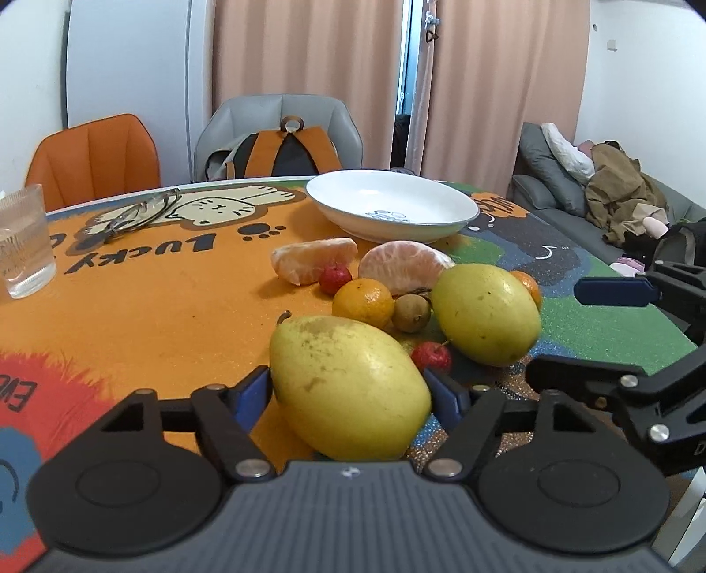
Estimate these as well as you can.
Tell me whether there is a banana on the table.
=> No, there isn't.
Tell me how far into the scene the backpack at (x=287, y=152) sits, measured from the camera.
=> about 75.2 cm
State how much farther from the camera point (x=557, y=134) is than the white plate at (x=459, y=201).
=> about 128.8 cm
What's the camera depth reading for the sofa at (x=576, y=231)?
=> about 145.1 cm
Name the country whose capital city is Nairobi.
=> Kenya.
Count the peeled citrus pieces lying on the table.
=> There are two peeled citrus pieces.
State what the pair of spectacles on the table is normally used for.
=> Helping someone see clearly.
